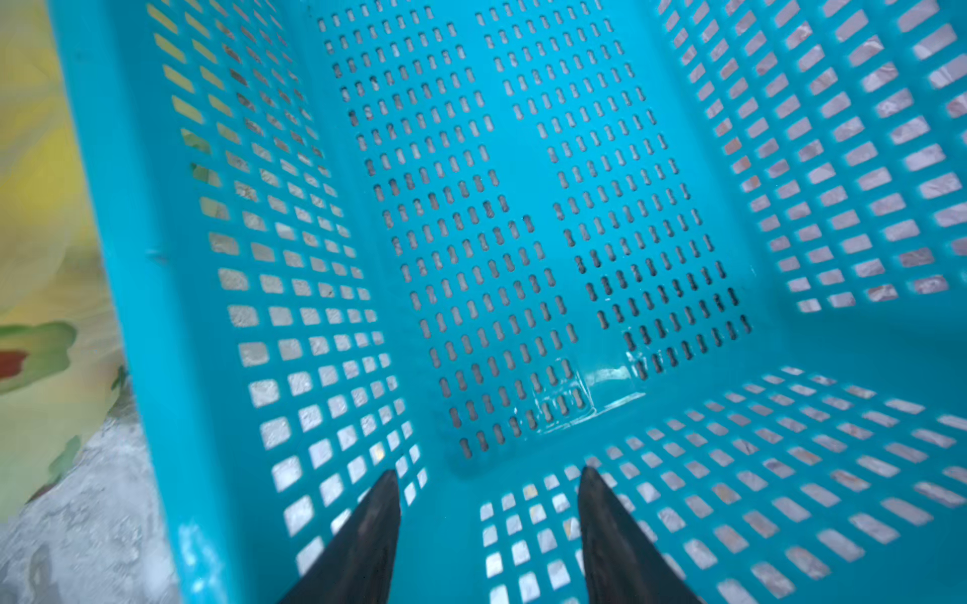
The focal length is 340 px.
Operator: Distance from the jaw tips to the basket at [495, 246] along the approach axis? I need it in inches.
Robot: 4.5 inches
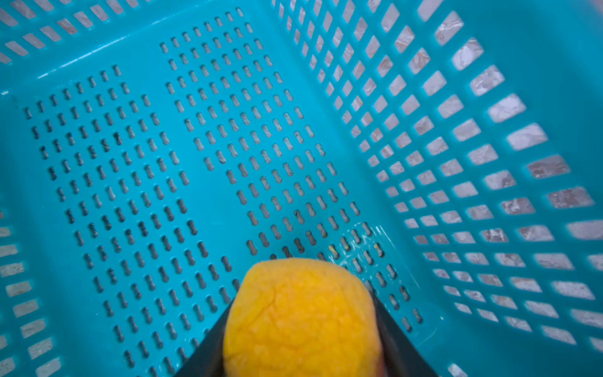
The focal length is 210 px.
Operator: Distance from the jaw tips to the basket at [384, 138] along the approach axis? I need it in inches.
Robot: 2.1 inches
